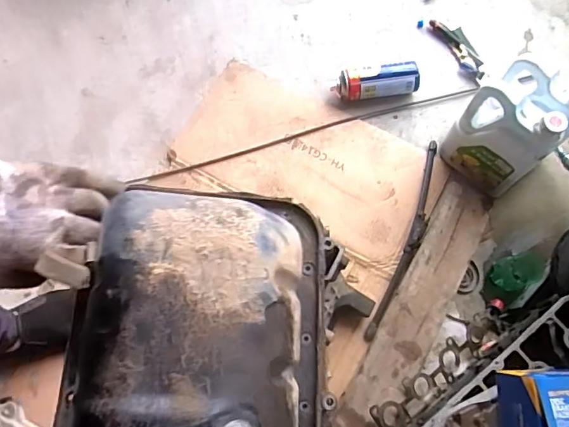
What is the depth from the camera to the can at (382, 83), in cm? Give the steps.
Edges: (334, 86), (419, 76)
Physical size across the view ≈ 18.1 cm
Size in pixels = √((419 − 334)² + (86 − 76)²) = 86 px
Focal length ≈ 490 px
Depth = focal length × physical size ÷ size in pixels = 490 × 18.1 ÷ 86 = 103.1 cm
